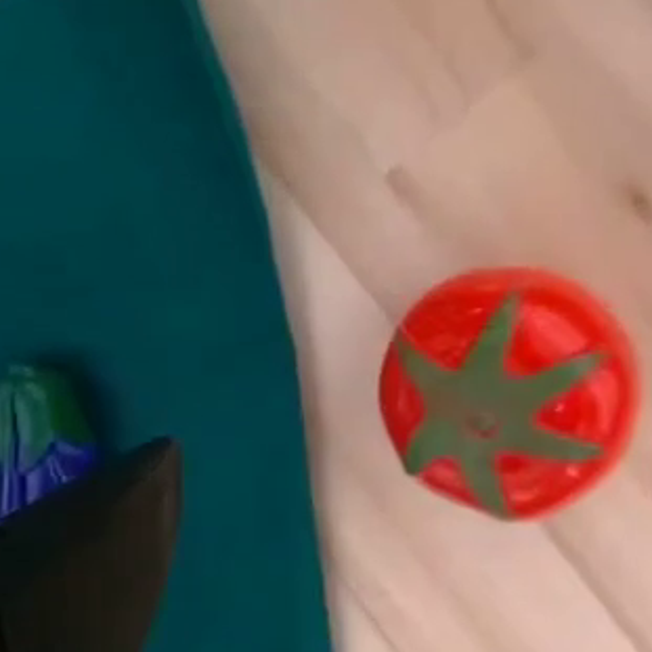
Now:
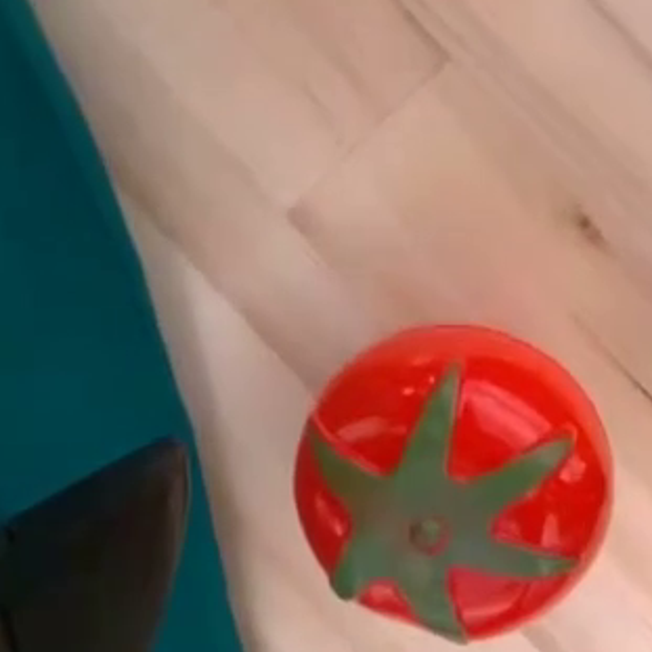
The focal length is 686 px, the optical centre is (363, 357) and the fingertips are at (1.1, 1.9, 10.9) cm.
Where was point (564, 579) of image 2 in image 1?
[591, 471]
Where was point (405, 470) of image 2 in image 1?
[470, 369]
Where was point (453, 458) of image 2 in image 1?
[509, 361]
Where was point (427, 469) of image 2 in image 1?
[487, 369]
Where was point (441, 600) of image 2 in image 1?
[491, 478]
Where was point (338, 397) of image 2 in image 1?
[420, 314]
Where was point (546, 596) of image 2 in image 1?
[575, 481]
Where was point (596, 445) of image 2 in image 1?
[624, 361]
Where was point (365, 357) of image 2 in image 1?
[443, 286]
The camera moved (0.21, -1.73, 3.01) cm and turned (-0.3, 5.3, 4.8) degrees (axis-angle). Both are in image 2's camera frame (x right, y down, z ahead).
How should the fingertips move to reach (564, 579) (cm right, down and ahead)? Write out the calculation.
Same point in image 1: (591, 471)
Lens distortion: small
Without the rotation = (591, 471) rotated by (0.3, -5.3, -4.8) degrees = (531, 448)
Shift in y = 448 - 579 = -131 px
Pixels from centre = 448 - 357 = 91 px
Depth = (focal length * move down - pixels from centre * move ahead) / shift = (686 * (-1.73) - 91 * 3.01) / (-131) = (-1186.78 - 273.91) / (-131) = -1460.69 / (-131) = 11.2 cm
Right of the camera = (x - centre x) * depth / focal length = (564 - 363) * 11.2 / 686 = 3.3 cm
Down from the camera = (y - centre y) * depth / focal length = (579 - 357) * 11.2 / 686 = 3.6 cm
From the fingertips = (right, down, depth) - fingertips = (3.3, 3.6, 11.2) - (1.1, 1.9, 10.9) = (2.2, 1.7, 0.3) cm
Between the fingers? maybe
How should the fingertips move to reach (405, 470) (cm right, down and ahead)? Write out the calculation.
Same point in image 1: (470, 369)
Lens distortion: small
Without the rotation = (470, 369) rotated by (0.3, -5.3, -4.8) degrees = (406, 359)
Shift in y = 359 - 470 = -111 px
Pixels from centre = 359 - 357 = 2 px
Depth = (focal length * move down - pixels from centre * move ahead) / shift = (686 * (-1.73) - 2 * 3.01) / (-111) = (-1186.78 - 6.02) / (-111) = -1192.8 / (-111) = 10.7 cm
Right of the camera = (x - centre x) * depth / focal length = (405 - 363) * 10.7 / 686 = 0.7 cm
Down from the camera = (y - centre y) * depth / focal length = (470 - 357) * 10.7 / 686 = 1.8 cm
From the fingertips = (right, down, depth) - fingertips = (0.7, 1.8, 10.7) - (1.1, 1.9, 10.9) = (-0.4, -0.1, -0.2) cm
Between the fingers? yes
